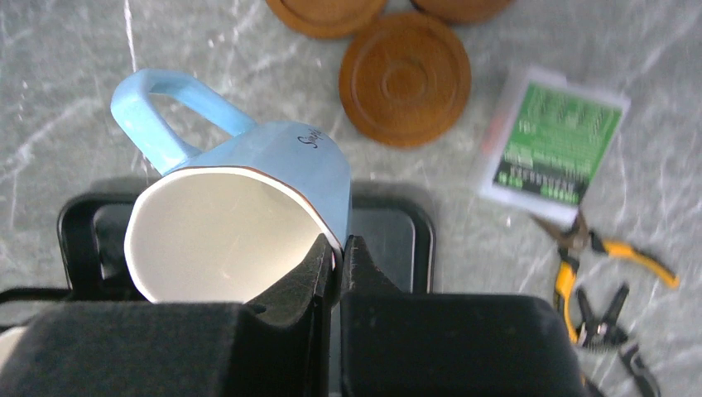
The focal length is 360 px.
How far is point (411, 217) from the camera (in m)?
0.33
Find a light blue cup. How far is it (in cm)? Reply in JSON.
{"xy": [242, 203], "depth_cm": 17.4}
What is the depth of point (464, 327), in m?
0.03
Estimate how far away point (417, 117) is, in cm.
30.6
